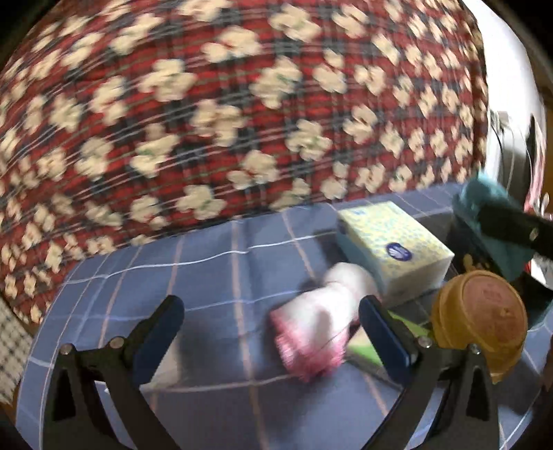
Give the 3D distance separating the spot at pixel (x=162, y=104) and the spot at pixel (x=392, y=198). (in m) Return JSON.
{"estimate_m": 0.460}
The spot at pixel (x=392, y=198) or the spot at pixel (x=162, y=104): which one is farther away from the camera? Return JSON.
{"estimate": "spot at pixel (x=392, y=198)"}
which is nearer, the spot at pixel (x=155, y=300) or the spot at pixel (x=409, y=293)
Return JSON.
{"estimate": "spot at pixel (x=409, y=293)"}
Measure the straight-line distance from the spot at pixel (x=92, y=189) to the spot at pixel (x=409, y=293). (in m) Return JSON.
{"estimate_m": 0.465}
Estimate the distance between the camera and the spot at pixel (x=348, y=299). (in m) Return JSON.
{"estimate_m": 0.154}
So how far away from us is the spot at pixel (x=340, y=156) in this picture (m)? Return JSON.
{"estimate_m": 0.347}
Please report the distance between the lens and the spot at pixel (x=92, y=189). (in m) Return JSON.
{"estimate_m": 0.254}
